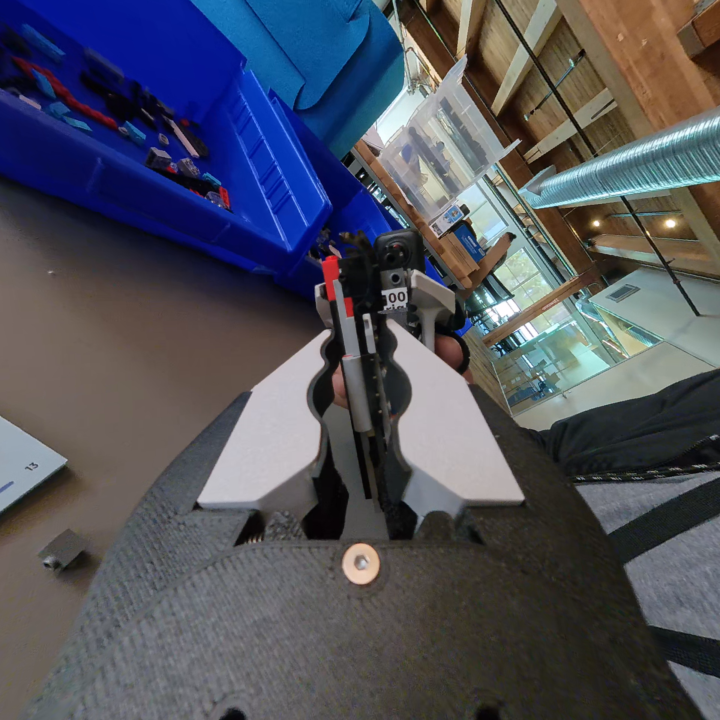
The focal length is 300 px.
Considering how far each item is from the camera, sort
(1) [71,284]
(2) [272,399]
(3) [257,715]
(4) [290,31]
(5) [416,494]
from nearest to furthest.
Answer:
(3) [257,715], (5) [416,494], (2) [272,399], (1) [71,284], (4) [290,31]

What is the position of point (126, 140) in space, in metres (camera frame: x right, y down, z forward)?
(-0.210, -0.198, 0.272)

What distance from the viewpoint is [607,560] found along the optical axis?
5.4cm

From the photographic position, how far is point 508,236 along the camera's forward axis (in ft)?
5.593

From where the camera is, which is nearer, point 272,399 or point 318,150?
point 272,399

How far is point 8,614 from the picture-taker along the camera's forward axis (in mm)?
95

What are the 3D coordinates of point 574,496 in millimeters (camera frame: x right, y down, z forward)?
(46, 29, 64)

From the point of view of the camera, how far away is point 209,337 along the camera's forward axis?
0.720ft

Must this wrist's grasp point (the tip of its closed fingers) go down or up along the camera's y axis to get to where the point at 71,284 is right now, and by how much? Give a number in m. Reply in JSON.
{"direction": "up", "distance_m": 0.026}

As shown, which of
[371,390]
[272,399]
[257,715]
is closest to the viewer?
[257,715]

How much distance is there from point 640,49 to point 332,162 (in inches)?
151.05

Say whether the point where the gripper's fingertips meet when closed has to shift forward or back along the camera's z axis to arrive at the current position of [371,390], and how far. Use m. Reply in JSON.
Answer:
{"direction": "back", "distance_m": 0.021}

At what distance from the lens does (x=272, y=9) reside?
1.283ft

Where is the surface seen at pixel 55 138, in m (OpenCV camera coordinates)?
(-0.155, -0.113, 0.154)

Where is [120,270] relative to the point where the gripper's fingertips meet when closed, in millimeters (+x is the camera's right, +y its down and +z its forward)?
(-156, -42, 43)

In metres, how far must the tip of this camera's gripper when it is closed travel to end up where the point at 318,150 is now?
0.454

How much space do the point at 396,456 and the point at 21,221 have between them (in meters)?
0.238

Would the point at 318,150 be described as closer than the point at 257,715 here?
No

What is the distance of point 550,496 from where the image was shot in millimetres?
64

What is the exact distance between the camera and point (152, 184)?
18.8 cm

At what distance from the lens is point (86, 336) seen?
0.158 m

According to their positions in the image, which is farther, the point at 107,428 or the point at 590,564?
the point at 107,428

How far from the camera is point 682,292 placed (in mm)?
3956

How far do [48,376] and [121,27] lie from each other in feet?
1.304

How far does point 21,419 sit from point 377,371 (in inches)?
5.75

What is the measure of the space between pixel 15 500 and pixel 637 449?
16.68 inches

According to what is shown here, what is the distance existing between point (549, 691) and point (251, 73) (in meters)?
0.512
